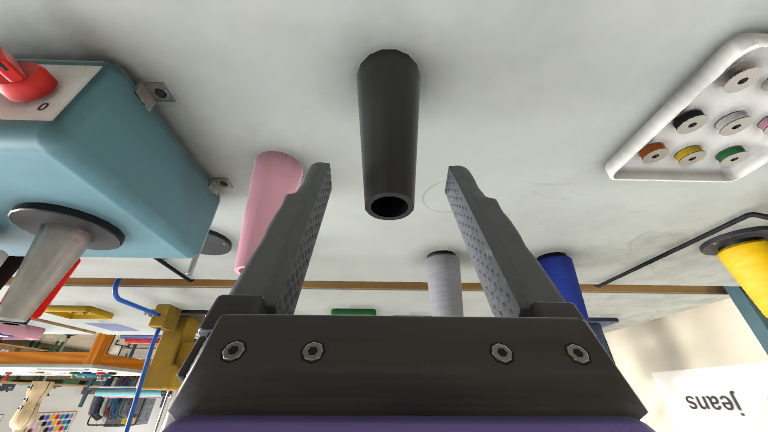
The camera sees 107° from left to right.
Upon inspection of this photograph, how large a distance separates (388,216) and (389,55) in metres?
0.121

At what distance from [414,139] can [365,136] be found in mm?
31

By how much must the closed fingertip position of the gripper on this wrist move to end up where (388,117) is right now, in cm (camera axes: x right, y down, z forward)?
(0.0, -3.9, 1.3)

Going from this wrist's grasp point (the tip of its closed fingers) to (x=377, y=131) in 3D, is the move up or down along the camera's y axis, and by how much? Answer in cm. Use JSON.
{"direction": "up", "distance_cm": 3.0}

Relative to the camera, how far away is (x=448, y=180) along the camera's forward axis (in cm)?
16.2

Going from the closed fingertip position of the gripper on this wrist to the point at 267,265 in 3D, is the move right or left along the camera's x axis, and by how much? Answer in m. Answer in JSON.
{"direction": "left", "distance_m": 0.039}

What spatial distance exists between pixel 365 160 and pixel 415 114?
5.2cm

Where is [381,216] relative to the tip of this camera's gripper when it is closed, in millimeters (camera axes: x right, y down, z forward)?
(-4, 23, 8)

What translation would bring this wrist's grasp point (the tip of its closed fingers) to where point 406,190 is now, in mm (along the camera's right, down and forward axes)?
(10, 8, -8)

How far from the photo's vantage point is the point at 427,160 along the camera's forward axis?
310mm

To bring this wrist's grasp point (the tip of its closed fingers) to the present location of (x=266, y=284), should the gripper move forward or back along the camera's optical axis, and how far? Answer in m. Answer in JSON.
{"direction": "back", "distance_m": 0.084}

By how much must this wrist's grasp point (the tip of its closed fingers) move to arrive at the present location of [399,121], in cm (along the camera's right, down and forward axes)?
(0.7, -3.7, 1.3)

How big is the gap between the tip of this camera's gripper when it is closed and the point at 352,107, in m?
0.118

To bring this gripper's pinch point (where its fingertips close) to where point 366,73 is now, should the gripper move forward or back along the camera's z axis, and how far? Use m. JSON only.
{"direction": "forward", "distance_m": 0.042}

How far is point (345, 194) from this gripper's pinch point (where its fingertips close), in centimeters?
20.3

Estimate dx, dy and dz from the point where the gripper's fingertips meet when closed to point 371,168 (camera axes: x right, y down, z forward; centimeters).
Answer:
(-1.0, -0.5, 0.0)

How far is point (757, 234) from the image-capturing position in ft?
1.411

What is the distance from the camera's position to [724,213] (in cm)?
39.6

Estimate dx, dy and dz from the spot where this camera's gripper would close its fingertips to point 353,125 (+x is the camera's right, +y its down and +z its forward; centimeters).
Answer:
(-3.2, -6.3, 10.4)

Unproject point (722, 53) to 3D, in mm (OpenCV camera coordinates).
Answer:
(242, -116, 206)
